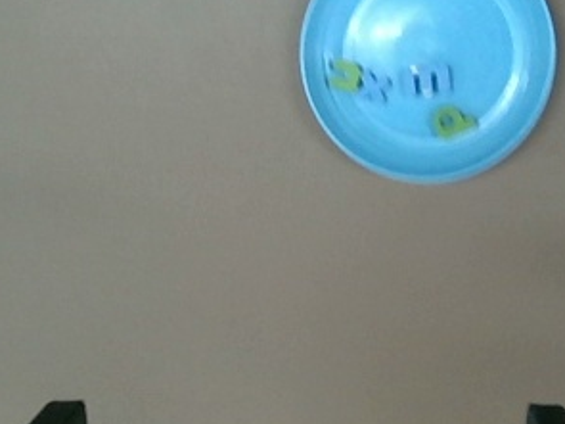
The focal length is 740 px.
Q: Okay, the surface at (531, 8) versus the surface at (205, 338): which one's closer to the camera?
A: surface at (531, 8)
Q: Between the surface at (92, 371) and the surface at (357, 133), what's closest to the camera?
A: surface at (357, 133)
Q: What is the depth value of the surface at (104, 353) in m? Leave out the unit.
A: 0.721
